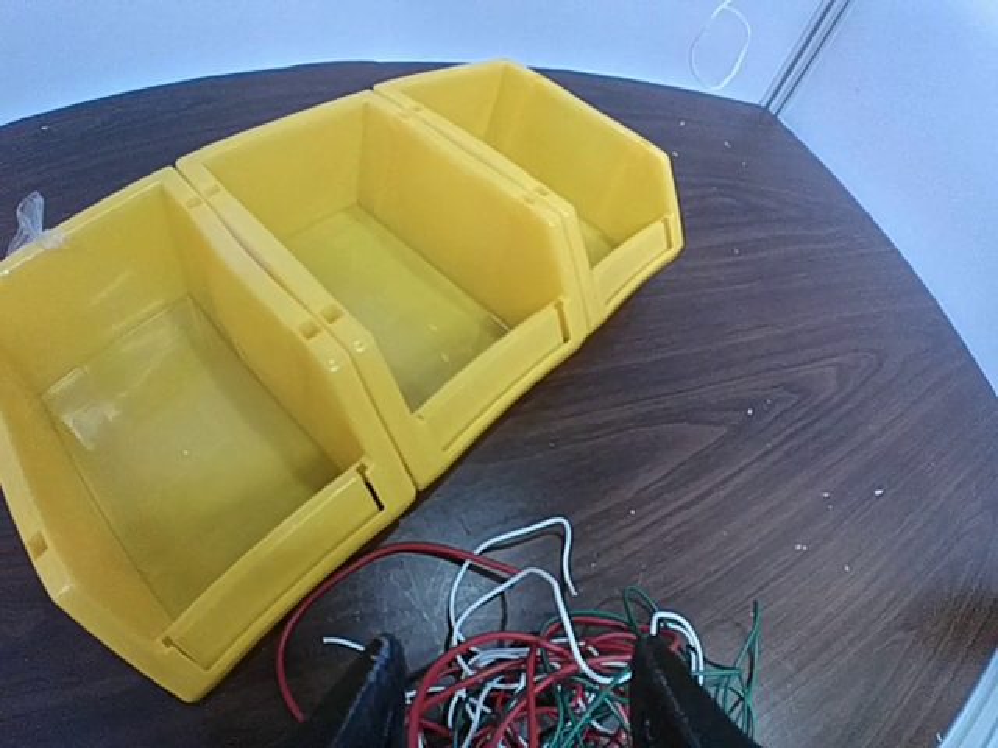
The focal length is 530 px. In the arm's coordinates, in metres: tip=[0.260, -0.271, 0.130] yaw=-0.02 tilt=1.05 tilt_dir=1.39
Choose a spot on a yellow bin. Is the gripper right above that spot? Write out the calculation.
Yellow bin: at (434, 265)
Spot straight below the gripper: (442, 680)
Gap right in the image ≈ -0.021 m
Gap up in the image ≈ 0.217 m
Image right, in the arm's axes = (cos(yaw), sin(yaw)) = (cos(-0.02), sin(-0.02)) = (1.000, -0.020)
Image up, in the arm's axes = (-sin(yaw), cos(yaw)) = (0.020, 1.000)
Move = gap right × image right + gap up × image up = -0.021 × (1.000, -0.020) + 0.217 × (0.020, 1.000) = (-0.017, 0.217) m
Goal = tip + move = (0.260, -0.271) + (-0.017, 0.217) = (0.243, -0.054) m
Distance to move = √((-0.017)² + 0.217²) = 0.218 m
Lined up (within 0.02 m)? 0.218 ≥ 0.02, so no
